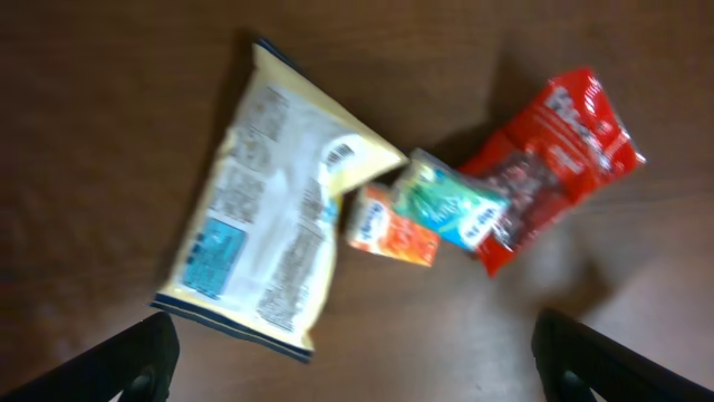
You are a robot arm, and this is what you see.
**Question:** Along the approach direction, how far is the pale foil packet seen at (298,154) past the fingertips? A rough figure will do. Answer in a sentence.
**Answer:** Projected onto the approach axis, the distance from the fingertips to the pale foil packet seen at (298,154) comes to 0.16 metres.

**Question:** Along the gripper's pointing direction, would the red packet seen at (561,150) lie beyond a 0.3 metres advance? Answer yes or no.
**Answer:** no

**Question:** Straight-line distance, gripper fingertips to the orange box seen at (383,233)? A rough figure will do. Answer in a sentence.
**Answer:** The separation between the fingertips and the orange box measures 0.20 metres.

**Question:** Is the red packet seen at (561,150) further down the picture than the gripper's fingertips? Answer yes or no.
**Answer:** No.

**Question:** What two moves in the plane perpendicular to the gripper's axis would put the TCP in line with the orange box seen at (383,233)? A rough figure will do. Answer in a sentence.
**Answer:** Aligning the claw with the orange box seen at (383,233) in the tool frame takes 0.02 metres right and 0.08 metres down.

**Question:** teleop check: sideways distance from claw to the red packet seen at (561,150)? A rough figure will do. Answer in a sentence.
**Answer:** With respect to the gripper tips, the lateral displacement of the red packet seen at (561,150) is 0.16 metres right.

